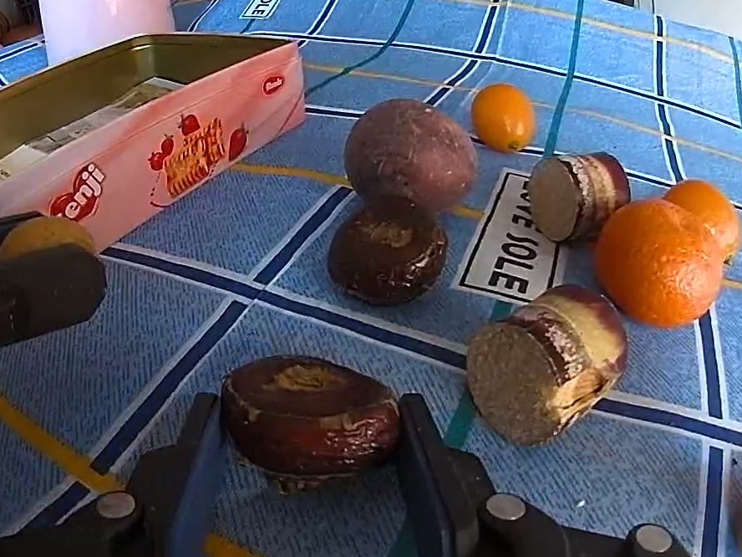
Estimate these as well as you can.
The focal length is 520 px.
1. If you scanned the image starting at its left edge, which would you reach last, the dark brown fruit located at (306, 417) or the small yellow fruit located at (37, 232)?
the dark brown fruit
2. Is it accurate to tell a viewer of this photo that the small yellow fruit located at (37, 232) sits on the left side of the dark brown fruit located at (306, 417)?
yes
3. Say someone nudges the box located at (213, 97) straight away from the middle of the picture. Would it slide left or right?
left
